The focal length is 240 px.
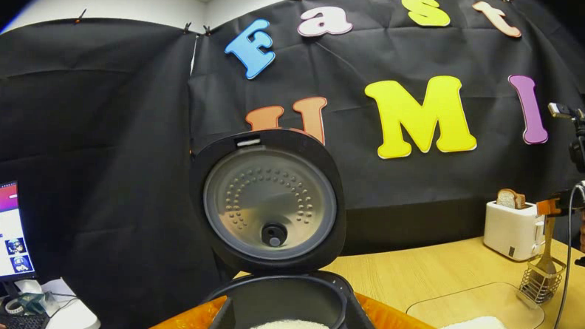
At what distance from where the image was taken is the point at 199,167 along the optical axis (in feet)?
0.947

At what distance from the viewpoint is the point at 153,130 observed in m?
0.797

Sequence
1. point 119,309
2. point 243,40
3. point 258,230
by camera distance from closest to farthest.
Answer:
point 258,230, point 119,309, point 243,40

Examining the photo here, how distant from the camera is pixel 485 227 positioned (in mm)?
500

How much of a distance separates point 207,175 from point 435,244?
2.347ft

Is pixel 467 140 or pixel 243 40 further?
pixel 243 40

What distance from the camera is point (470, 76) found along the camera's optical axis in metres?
0.540

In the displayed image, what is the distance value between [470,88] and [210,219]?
80.1 centimetres

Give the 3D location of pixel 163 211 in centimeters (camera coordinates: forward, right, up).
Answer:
(76.5, -48.2, -18.3)

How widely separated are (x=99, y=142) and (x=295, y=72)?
2.493ft

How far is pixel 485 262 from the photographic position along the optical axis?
1.321 ft

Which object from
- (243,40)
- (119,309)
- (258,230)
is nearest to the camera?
(258,230)

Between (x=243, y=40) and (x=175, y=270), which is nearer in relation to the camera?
(x=175, y=270)

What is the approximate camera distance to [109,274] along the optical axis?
546 mm

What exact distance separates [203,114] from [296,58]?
443mm

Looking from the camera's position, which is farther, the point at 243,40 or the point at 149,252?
the point at 243,40

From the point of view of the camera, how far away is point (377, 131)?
678mm

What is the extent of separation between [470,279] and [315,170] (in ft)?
1.542

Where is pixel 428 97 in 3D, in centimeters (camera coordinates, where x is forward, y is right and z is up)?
(60.3, 40.5, 24.6)

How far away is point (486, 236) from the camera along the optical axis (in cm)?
48.7

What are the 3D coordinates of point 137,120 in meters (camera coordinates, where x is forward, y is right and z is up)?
(0.749, -0.590, 0.220)

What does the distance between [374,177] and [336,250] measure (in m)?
0.420

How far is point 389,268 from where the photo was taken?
536mm
